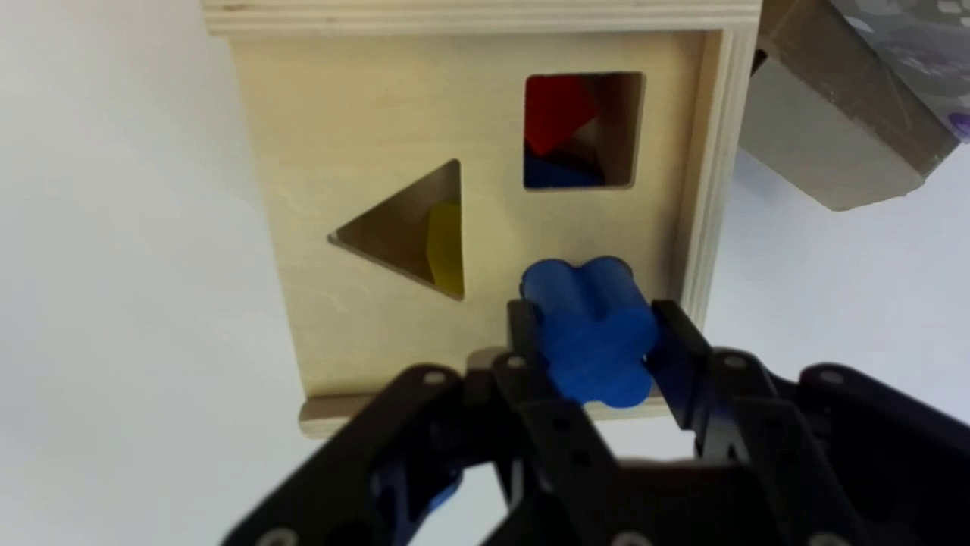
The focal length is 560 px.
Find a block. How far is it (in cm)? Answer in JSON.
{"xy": [590, 333], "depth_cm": 15.4}
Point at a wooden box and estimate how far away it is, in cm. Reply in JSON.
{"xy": [363, 98], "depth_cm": 15.1}
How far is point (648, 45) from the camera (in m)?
0.15
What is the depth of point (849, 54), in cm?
23.7
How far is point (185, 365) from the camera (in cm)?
33.9
